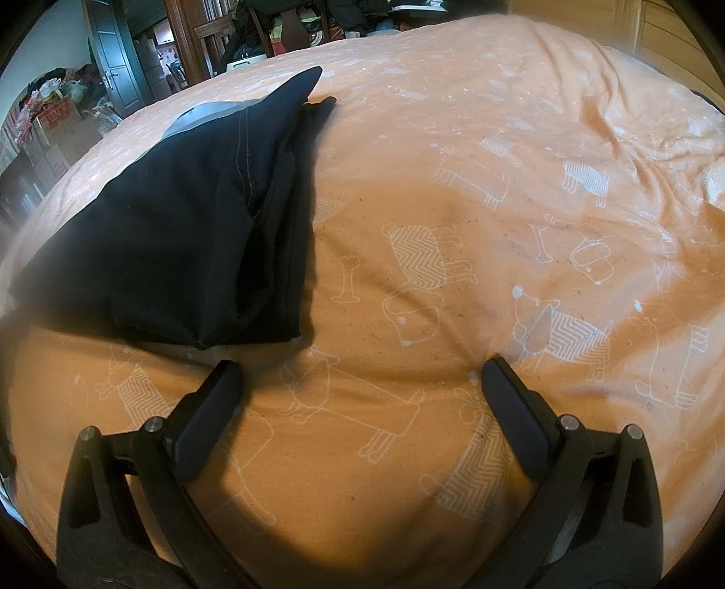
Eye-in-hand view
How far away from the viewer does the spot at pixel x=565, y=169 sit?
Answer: The spot at pixel x=565, y=169 sits about 14.6 cm away.
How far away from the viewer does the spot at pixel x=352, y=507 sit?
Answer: The spot at pixel x=352, y=507 sits about 6.3 cm away.
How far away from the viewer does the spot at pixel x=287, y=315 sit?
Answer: The spot at pixel x=287, y=315 sits about 9.8 cm away.
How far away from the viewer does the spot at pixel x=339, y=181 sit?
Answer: The spot at pixel x=339, y=181 sits about 15.0 cm away.
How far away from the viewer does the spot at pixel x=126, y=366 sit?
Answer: The spot at pixel x=126, y=366 sits about 9.5 cm away.
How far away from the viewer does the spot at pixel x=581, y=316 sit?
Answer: The spot at pixel x=581, y=316 sits about 8.8 cm away.
